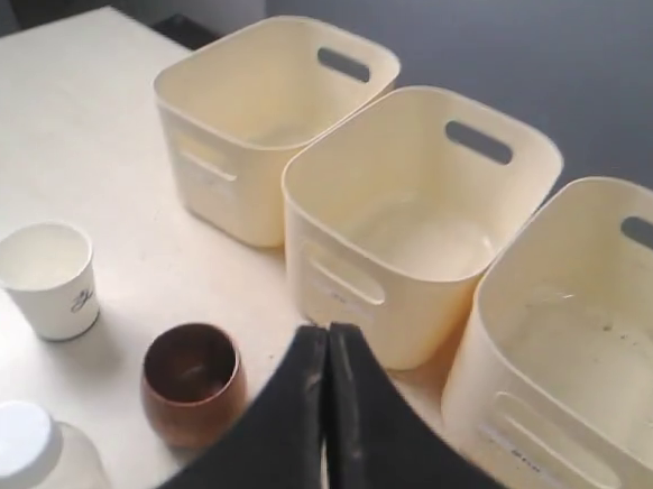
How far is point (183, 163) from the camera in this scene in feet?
1.759

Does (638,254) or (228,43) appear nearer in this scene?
(638,254)

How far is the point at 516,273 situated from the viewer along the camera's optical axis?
1.532 feet

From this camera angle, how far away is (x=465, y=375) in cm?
38.6

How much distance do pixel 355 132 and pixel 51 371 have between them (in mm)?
328

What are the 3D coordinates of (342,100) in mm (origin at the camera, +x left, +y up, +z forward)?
(-20, 177, 670)

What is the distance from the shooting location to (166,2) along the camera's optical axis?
134.5 cm

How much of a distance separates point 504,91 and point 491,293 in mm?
553

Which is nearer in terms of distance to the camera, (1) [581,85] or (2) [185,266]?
(2) [185,266]

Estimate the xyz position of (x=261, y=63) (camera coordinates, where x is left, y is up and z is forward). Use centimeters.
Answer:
(7.6, 21.4, 64.4)

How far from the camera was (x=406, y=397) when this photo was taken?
47.0cm

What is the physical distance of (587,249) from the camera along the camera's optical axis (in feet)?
1.703

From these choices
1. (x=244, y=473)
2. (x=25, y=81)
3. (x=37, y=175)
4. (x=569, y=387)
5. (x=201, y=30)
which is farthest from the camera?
(x=201, y=30)

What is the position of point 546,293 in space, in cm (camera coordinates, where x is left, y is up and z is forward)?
(-22.0, -4.8, 55.7)

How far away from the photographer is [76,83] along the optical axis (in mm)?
744

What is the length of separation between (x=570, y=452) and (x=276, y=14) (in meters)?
0.999

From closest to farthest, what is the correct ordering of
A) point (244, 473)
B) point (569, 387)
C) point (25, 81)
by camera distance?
1. point (244, 473)
2. point (569, 387)
3. point (25, 81)

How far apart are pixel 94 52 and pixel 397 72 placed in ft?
1.589

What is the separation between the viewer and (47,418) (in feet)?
0.902

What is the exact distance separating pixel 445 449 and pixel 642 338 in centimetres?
53.7

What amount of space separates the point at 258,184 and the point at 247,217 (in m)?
0.051

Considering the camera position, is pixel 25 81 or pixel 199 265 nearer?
pixel 199 265

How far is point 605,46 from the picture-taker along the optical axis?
74.2cm
